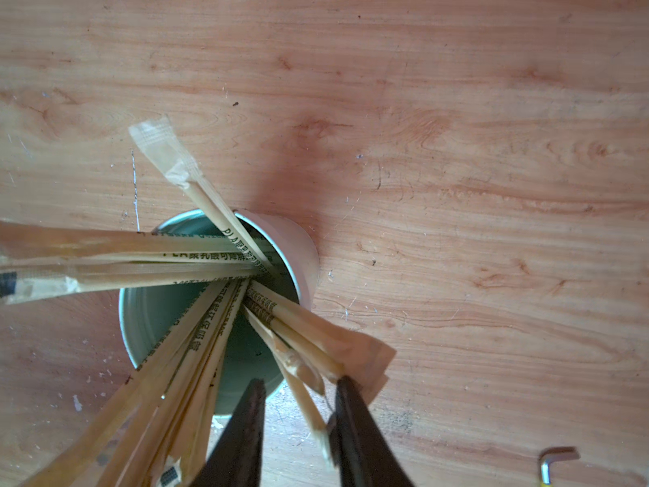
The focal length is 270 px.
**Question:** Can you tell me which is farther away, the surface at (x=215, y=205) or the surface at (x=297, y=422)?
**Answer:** The surface at (x=297, y=422).

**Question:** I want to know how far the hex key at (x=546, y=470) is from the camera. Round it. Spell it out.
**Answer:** Thirty centimetres.

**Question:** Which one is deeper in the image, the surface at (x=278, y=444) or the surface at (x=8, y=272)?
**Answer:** The surface at (x=278, y=444).

